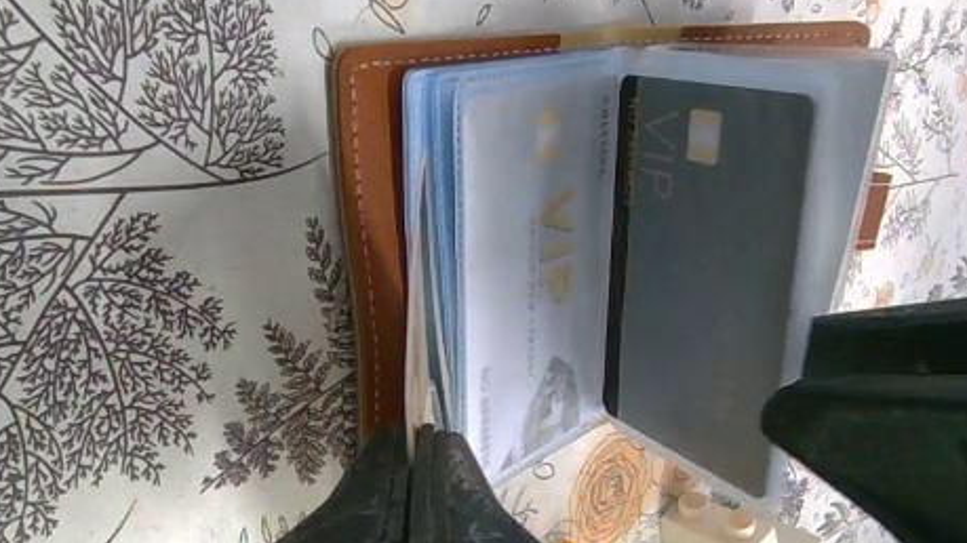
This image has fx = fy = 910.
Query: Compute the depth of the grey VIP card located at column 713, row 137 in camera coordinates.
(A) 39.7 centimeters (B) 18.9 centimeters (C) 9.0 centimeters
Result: B
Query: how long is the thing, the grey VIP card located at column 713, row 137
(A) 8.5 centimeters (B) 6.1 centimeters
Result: A
